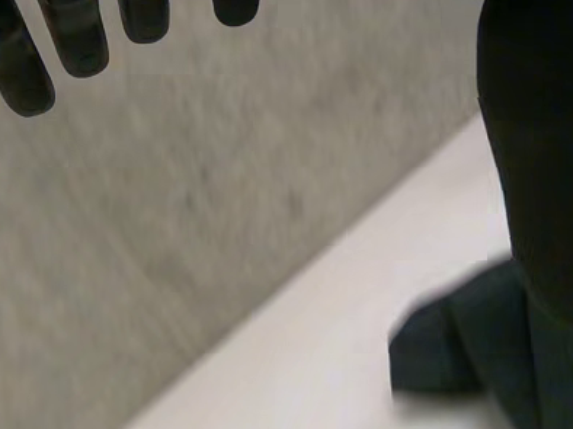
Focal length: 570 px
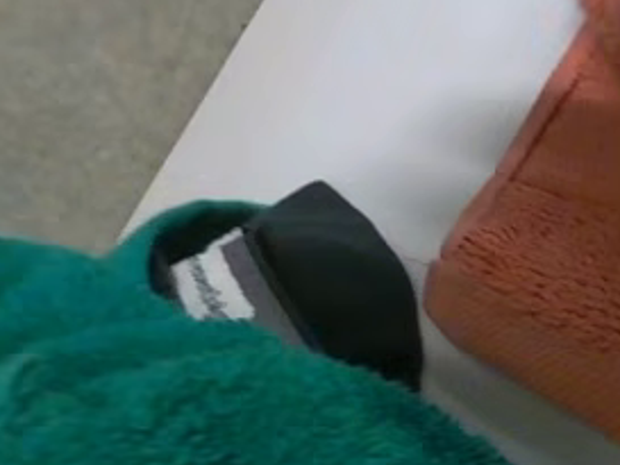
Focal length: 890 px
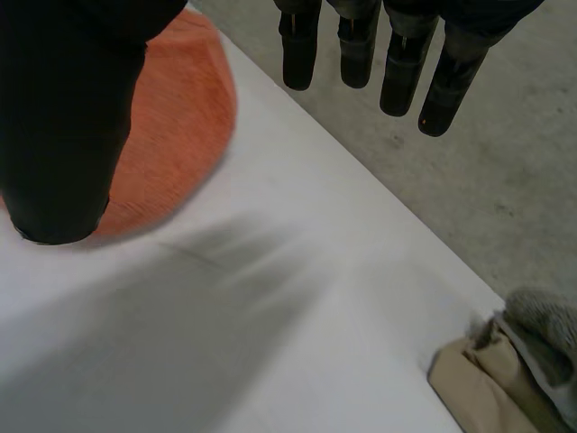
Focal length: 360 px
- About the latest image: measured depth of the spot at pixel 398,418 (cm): 22.9
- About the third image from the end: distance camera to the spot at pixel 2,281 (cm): 53.7
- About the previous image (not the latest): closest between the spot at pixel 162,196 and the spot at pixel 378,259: spot at pixel 378,259
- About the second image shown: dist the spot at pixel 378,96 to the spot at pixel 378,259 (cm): 10.0
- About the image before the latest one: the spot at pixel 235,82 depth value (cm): 52.1
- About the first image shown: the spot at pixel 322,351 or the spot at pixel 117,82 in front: spot at pixel 322,351
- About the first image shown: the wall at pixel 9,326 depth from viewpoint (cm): 53.5
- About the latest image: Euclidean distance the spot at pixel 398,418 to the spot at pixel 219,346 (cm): 13.2
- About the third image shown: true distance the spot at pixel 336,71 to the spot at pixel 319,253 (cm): 46.1
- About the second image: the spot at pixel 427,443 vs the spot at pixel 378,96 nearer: spot at pixel 427,443
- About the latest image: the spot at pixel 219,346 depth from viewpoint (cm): 18.6
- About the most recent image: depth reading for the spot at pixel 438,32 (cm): 57.1
